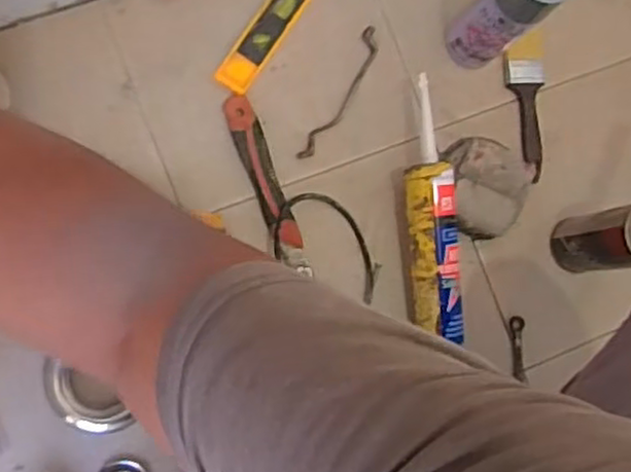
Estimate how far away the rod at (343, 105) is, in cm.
82.0
